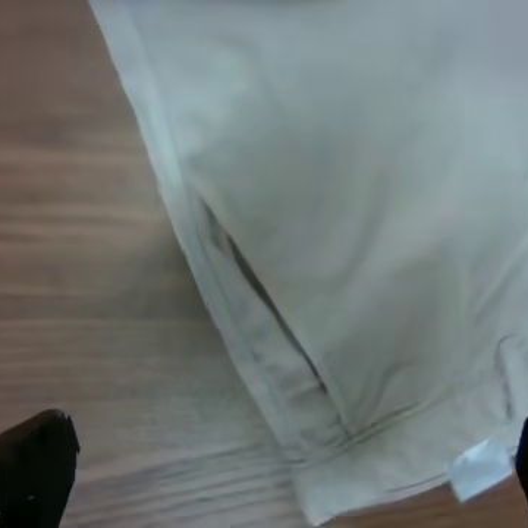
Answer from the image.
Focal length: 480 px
width across the white tag at x=475, y=470: 3.8 cm
shallower of the pocket slit at x=248, y=273 and the white tag at x=475, y=470: the pocket slit
viewer distance to the shorts at x=448, y=192: 24.3 cm
